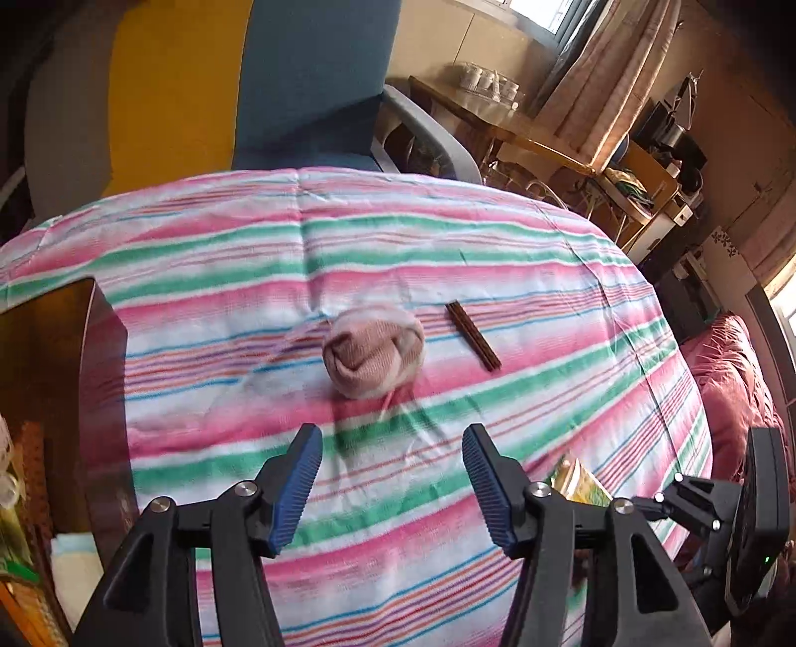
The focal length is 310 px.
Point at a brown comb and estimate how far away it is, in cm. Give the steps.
Location: (473, 335)
Edge pixels: (449, 302), (496, 370)
Apparent size = √((496 - 449)² + (370 - 302)²) = 83 px
Real size ≈ 6.4 cm
Distance = focal length × real size / apparent size = 310 × 6.4 / 83 = 23.9 cm
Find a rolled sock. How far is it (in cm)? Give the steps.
Location: (373, 351)
Edge pixels: (368, 305), (380, 398)
Apparent size = √((380 - 368)² + (398 - 305)²) = 94 px
Real size ≈ 5.1 cm
Distance = focal length × real size / apparent size = 310 × 5.1 / 94 = 16.8 cm
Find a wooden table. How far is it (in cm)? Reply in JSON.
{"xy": [498, 125], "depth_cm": 56.8}
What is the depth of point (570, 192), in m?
1.19
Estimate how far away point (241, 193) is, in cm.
24.0
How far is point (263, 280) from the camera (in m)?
0.20
